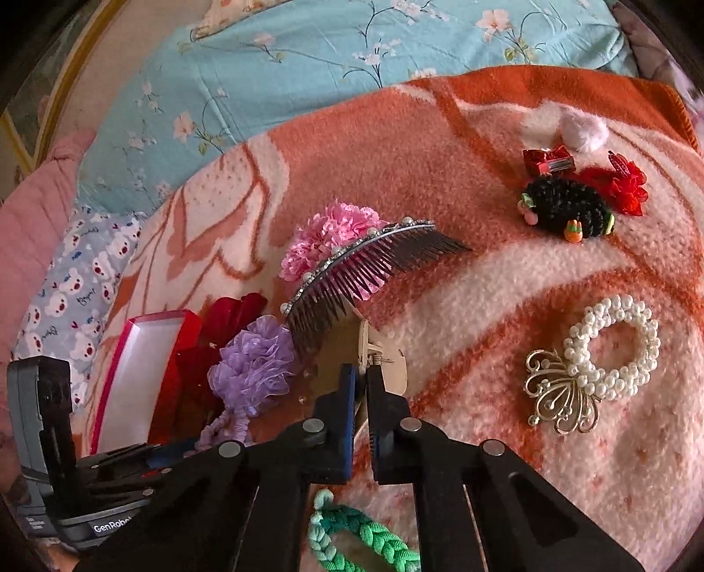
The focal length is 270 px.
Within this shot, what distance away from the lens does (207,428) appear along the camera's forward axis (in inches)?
6.56

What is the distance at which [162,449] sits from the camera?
0.142m

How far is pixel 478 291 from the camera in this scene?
0.148m

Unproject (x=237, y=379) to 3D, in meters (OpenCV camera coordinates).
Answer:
(-0.082, 0.054, 0.167)

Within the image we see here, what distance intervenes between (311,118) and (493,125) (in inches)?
10.19

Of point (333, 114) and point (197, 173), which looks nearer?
point (333, 114)

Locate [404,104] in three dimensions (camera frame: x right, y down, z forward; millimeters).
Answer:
(66, -276, 302)

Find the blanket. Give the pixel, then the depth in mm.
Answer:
(505,273), 144 mm

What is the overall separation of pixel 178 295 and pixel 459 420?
1.318 ft

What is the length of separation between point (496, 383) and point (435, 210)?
0.450ft

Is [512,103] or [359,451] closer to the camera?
[359,451]

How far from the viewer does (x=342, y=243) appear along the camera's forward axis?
0.181m

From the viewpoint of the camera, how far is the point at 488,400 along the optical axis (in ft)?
0.380

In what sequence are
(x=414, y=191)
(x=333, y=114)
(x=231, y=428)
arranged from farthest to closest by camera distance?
(x=333, y=114) → (x=414, y=191) → (x=231, y=428)

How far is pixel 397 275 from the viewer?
18.7 centimetres

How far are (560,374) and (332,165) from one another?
1.074ft

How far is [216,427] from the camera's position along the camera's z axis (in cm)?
16.7

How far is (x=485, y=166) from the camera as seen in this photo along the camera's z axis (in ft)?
0.646
